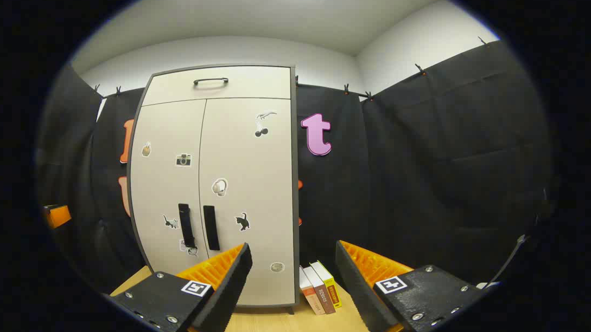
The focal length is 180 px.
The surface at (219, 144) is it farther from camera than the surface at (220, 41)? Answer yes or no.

no

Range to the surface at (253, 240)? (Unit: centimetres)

44.4cm

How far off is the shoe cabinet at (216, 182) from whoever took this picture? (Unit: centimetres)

44.1cm

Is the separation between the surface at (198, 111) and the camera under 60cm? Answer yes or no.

yes

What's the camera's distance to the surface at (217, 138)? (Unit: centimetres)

45.6cm

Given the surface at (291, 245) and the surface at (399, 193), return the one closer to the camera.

the surface at (291, 245)

